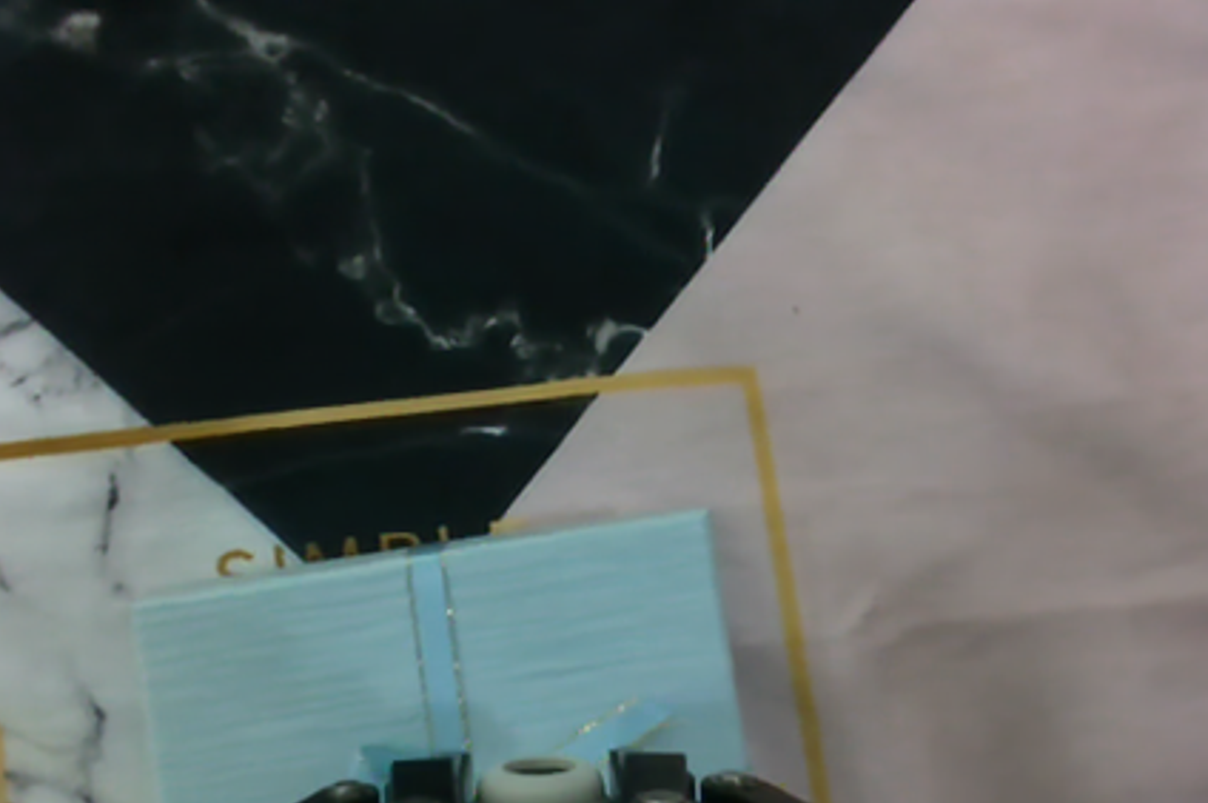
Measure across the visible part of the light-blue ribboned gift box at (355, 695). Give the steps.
Physical size ≈ 15.4 cm
Endpoints: (152, 732), (724, 631)
Size in the image = √((724 − 152)² + (732 − 631)²) = 581 px
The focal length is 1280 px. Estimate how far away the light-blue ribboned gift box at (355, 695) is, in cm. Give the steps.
Depth = focal length × physical size / size in the image = 1280 × 15.4 / 581 = 33.9 cm
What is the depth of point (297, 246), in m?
0.405
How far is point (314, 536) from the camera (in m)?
0.403
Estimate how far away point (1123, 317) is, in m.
0.417
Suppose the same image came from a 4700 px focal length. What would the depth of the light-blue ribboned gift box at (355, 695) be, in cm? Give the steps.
Depth = focal length × physical size / size in the image = 4700 × 15.4 / 581 = 124.6 cm
